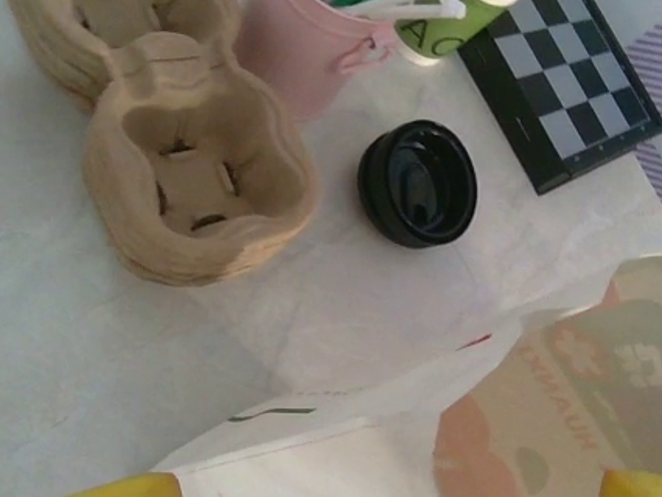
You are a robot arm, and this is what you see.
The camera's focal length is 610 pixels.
So how far away from us is the spot at 254,5 in this picture (m)?
=> 0.390 meters
Estimate the distance between the camera and the spot at 619,20. Report lengths in m.
=> 0.673 meters
Measure the spot at 426,20 to the spot at 591,6, straight line. Report lengths in m.
=> 0.245 meters
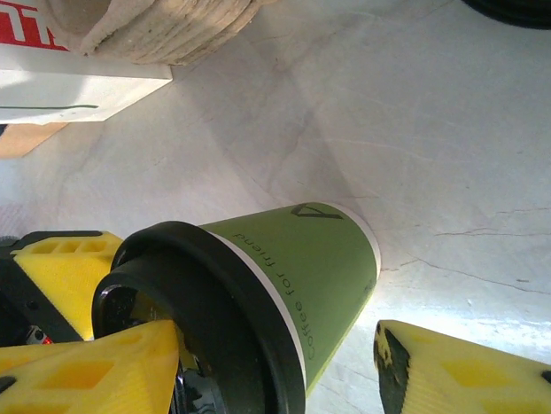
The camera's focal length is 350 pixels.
So how far away from us is the spot at 506,339 in this picture (m)?
=> 0.158 meters
Estimate the distance between the camera and the spot at 3,113. Report lengths in m.
=> 0.218 meters
Measure the spot at 151,305 to the spot at 72,300, straight line. Report lengths in m.
=> 0.091 meters
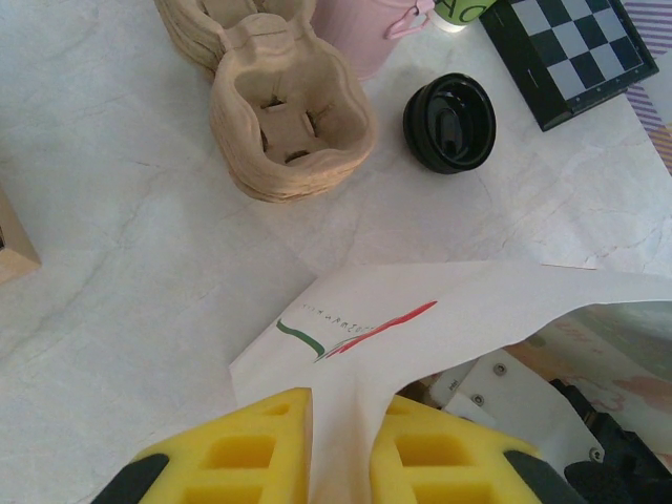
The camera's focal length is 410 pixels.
So how far away from us is the spot at 173,93 in this picture (m)?
=> 0.344 meters
Estimate the distance between the camera and the spot at 302,165. Report lengths in m.
=> 0.276 meters
Measure the spot at 302,165 to the spot at 219,59, straight line. Report lengths in m.
=> 0.099 meters
